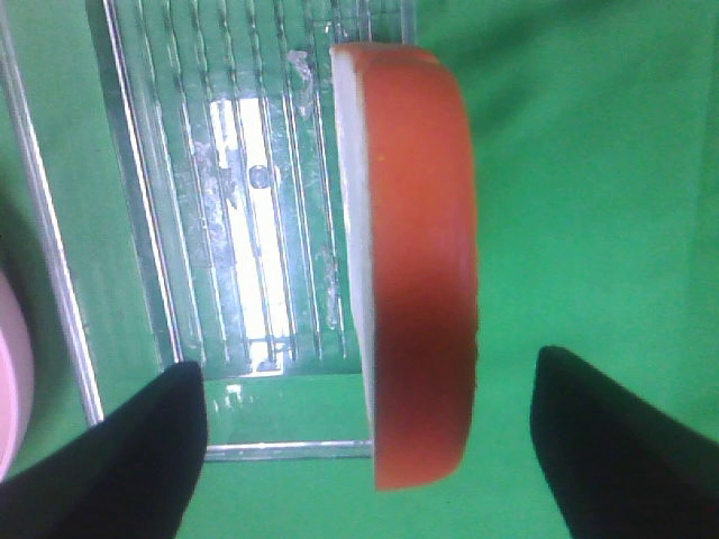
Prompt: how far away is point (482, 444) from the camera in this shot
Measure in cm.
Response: 26.9cm.

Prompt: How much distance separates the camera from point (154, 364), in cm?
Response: 26.6cm.

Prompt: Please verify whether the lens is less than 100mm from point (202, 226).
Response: No.

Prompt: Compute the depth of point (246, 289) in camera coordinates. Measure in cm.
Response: 25.2cm.

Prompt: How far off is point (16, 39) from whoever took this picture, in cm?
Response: 22.5cm.

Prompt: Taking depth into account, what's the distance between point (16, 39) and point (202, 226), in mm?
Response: 102mm.

